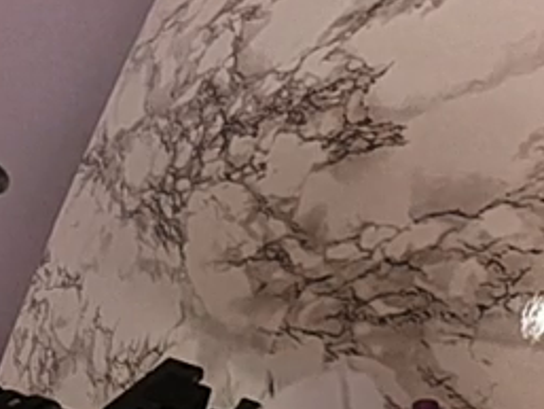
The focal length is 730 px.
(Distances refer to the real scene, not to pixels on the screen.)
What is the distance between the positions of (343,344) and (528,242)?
0.102 m

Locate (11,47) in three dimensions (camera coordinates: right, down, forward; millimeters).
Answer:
(-312, -195, 835)

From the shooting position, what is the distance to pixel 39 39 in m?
0.851

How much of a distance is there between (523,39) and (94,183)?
52.3cm

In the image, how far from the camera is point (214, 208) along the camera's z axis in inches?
19.05

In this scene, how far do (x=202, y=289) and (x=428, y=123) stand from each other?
7.49 inches

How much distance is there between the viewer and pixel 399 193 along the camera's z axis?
33.6cm

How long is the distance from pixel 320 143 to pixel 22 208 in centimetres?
54.3

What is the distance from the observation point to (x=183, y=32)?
697 millimetres

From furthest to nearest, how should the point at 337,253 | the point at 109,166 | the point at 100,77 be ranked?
the point at 100,77 > the point at 109,166 > the point at 337,253

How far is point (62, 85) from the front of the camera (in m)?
0.866

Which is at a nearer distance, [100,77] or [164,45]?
[164,45]

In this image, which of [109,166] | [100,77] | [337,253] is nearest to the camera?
[337,253]

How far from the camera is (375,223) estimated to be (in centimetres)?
34.1

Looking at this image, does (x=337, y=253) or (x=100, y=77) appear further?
(x=100, y=77)

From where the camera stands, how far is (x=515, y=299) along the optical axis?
25.5 cm

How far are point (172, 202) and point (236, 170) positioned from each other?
0.278ft

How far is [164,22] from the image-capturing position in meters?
0.772

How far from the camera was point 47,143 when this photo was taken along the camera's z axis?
857mm

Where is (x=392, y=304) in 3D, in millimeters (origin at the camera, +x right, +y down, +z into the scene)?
(52, 42, 309)

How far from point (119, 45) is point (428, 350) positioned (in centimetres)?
71.6

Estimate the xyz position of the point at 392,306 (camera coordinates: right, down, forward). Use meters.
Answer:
(0.052, 0.043, 0.309)
